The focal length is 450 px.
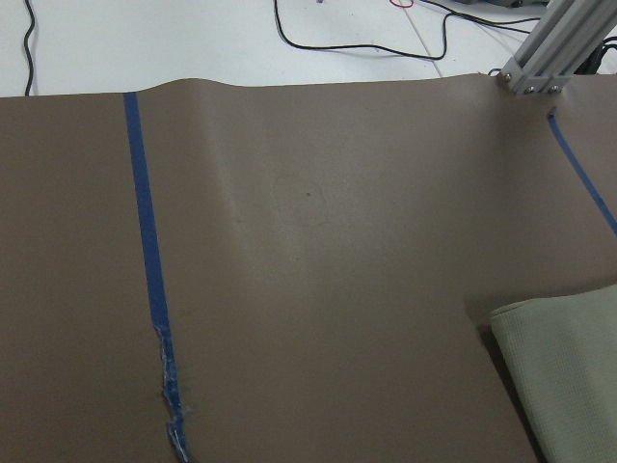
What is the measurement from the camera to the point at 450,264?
348 mm

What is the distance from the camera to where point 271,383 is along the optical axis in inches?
10.86

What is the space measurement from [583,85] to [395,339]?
1.310ft

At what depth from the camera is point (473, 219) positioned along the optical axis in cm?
37.5

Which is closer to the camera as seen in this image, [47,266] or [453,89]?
[47,266]

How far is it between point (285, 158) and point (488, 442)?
9.76 inches

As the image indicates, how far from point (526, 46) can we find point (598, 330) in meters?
0.270

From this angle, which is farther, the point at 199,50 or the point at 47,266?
the point at 199,50

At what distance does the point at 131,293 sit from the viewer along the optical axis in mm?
284

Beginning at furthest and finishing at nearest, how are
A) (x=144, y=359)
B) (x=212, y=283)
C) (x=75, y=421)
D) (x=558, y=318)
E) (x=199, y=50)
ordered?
(x=199, y=50) > (x=558, y=318) > (x=212, y=283) > (x=144, y=359) > (x=75, y=421)

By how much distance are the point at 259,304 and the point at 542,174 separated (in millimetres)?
297

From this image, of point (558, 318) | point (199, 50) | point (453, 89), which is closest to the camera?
point (558, 318)

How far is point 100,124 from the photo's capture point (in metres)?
0.340

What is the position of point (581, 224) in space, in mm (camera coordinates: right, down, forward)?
(243, -9, 398)

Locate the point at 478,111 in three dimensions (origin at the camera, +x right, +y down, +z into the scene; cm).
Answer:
(16.7, -12.1, 44.2)

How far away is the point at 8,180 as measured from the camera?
30.3cm

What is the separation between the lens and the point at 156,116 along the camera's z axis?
35.5 cm

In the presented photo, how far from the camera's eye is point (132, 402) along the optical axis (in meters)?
0.254

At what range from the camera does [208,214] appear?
323 millimetres

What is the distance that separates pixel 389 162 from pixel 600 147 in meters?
0.241

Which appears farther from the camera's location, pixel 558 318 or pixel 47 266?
pixel 558 318

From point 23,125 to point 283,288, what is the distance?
22.5cm

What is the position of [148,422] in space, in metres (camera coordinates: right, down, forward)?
(-0.090, 0.106, 0.251)
